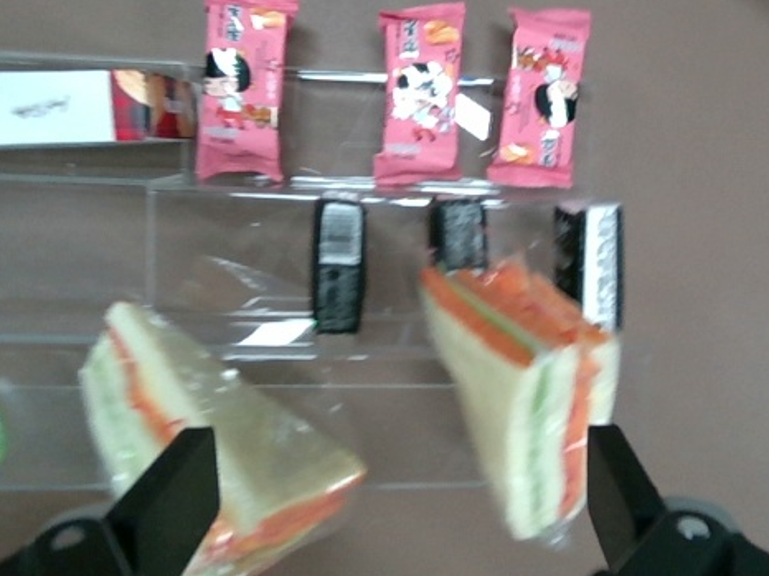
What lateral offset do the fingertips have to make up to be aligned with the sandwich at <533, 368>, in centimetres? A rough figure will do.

Roughly 4 cm to the right for the sandwich at <533, 368>.

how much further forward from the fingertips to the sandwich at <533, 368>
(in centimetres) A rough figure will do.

Roughly 8 cm ahead of the tips.

